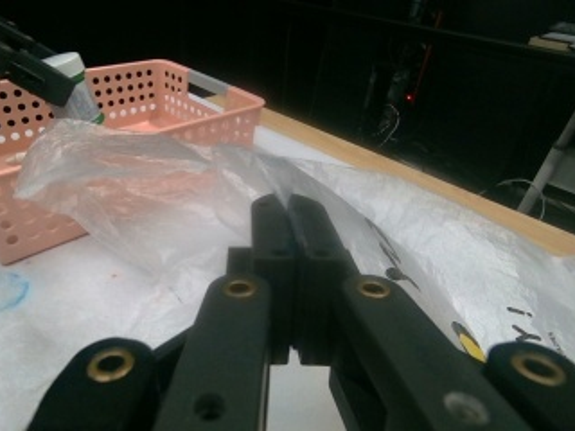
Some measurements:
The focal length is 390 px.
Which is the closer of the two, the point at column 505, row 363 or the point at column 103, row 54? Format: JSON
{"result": "point at column 505, row 363"}
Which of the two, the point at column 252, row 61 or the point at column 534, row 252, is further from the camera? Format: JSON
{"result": "point at column 252, row 61"}
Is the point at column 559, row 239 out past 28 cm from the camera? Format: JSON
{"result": true}
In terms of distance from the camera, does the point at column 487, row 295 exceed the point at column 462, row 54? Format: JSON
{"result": false}
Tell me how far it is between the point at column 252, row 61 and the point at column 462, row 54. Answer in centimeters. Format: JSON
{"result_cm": 90.2}
